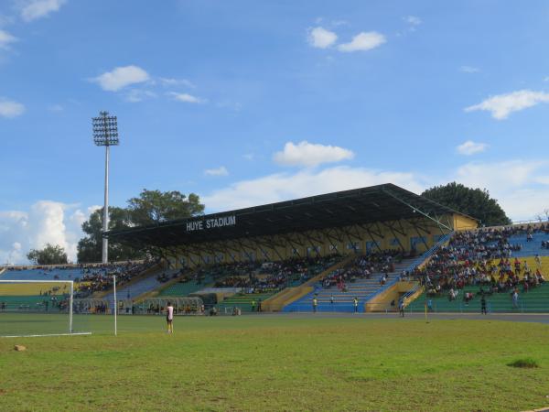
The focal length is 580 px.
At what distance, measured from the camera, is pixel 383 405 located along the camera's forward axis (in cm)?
962

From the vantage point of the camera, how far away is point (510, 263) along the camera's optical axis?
169ft

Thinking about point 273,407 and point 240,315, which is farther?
point 240,315

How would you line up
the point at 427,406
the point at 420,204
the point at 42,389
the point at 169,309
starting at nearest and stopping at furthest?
the point at 427,406 → the point at 42,389 → the point at 169,309 → the point at 420,204

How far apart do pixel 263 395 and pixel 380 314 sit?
37389 millimetres

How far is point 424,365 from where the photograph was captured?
1414 centimetres

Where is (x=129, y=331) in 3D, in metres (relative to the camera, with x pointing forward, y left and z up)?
(29.02, 7.21, -6.25)

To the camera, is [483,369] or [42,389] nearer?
[42,389]

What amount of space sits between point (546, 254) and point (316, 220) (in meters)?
25.0

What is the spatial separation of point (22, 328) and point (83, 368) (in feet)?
68.9

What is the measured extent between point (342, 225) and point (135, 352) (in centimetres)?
5277

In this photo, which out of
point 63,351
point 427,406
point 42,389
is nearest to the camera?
point 427,406

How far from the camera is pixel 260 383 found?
39.0 feet

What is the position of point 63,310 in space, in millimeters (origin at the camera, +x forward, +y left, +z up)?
(68625, 24791, -12315)

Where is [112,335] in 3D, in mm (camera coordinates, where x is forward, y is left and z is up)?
(26219, 7294, -5815)

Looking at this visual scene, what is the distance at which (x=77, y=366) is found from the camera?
48.6ft

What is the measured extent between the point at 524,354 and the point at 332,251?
186ft

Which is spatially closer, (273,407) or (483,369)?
(273,407)

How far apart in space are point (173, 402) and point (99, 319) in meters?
38.8

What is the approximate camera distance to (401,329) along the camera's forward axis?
2814cm

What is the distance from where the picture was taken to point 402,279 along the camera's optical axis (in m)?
55.2

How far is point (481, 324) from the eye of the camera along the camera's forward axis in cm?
3058

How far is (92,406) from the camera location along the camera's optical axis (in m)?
9.77
